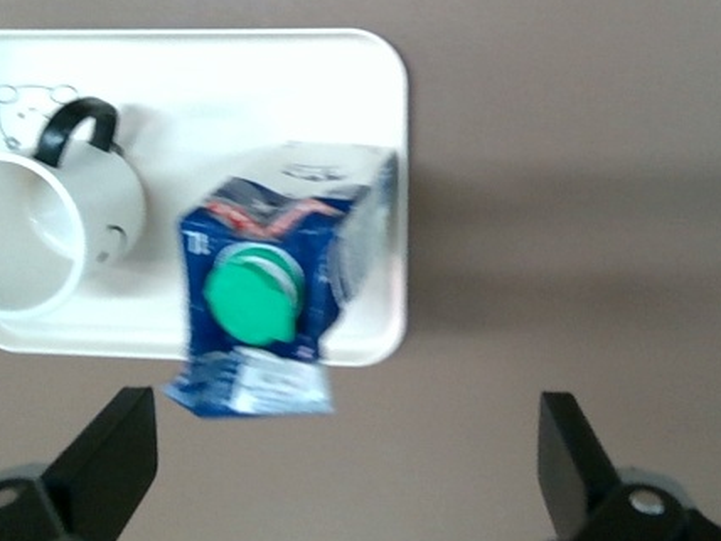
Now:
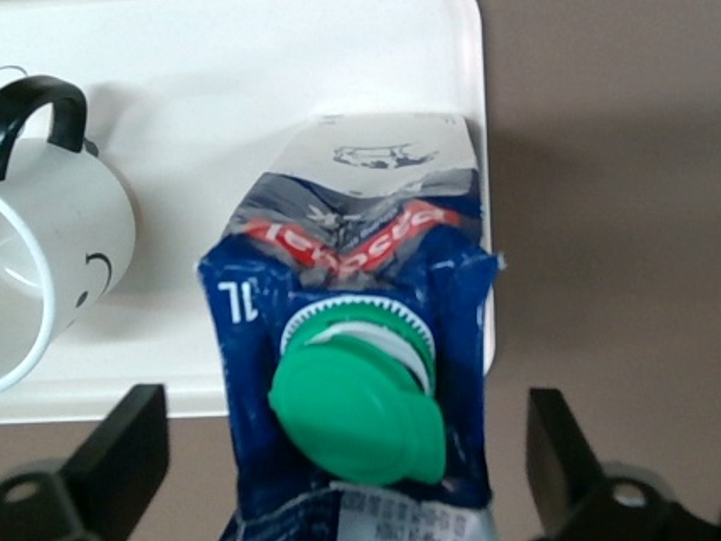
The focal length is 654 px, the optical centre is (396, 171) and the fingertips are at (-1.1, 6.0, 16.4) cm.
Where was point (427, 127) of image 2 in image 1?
[355, 155]
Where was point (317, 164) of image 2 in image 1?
[269, 174]
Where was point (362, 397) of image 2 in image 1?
[252, 293]
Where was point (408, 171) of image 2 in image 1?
[328, 183]
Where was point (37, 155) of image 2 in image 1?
[81, 152]
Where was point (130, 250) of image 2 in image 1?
[140, 226]
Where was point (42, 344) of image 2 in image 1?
[73, 283]
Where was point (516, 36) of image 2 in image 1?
[436, 96]
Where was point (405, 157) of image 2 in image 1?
[332, 175]
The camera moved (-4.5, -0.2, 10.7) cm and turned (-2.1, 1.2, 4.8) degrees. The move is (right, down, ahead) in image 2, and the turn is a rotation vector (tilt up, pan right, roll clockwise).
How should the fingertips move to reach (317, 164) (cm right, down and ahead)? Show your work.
In image 1: (269, 174)
Lens distortion: small
Corrected for the turn = (269, 174) rotated by (2.1, -1.2, -4.8) degrees = (254, 161)
Disparity in x = 254 - 317 = -63 px
Pixels from centre = 254 - 396 = -142 px
Depth = (focal length · move right - pixels from centre · move ahead) / disparity = (654 · (-4.5) - (-142) · 10.7) / (-63) = (-2943 - (-1519.4)) / (-63) = -1423.6 / (-63) = 22.6 cm
Right of the camera = (x - centre x) · depth / focal length = (317 - 396) · 22.6 / 654 = -2.7 cm
Down from the camera = (y - centre y) · depth / focal length = (164 - 171) · 22.6 / 654 = -0.2 cm
Offset = (right, down, depth) - fingertips = (-2.7, -0.2, 22.6) - (-1.1, 6.0, 16.4) = (-1.6, -6.2, 6.2) cm
Between the fingers? no
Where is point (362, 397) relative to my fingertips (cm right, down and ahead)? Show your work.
In image 1: (252, 293)
Lens distortion: small
Corrected for the turn = (252, 293) rotated by (2.1, -1.2, -4.8) degrees = (248, 281)
Disparity in y = 281 - 397 = -116 px
Pixels from centre = 281 - 171 = 110 px
Depth = (focal length · move down - pixels from centre · move ahead) / disparity = (654 · (-0.2) - 110 · 10.7) / (-116) = (-130.8 - 1177) / (-116) = -1307.8 / (-116) = 11.3 cm
Right of the camera = (x - centre x) · depth / focal length = (362 - 396) · 11.3 / 654 = -0.6 cm
Down from the camera = (y - centre y) · depth / focal length = (397 - 171) · 11.3 / 654 = 3.9 cm
Offset = (right, down, depth) - fingertips = (-0.6, 3.9, 11.3) - (-1.1, 6.0, 16.4) = (0.5, -2.1, -5.1) cm
Between the fingers? no
